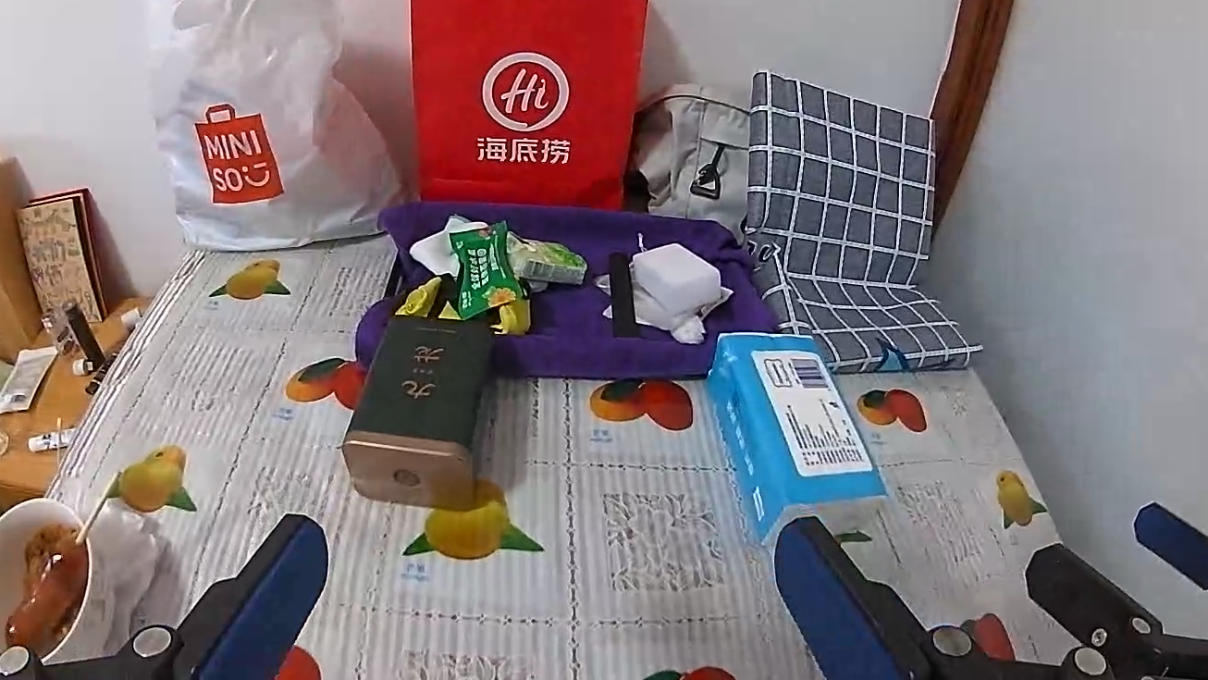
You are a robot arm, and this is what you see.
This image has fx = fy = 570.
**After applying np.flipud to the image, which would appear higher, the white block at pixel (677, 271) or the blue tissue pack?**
the blue tissue pack

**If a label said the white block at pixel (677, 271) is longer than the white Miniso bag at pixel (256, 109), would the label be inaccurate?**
yes

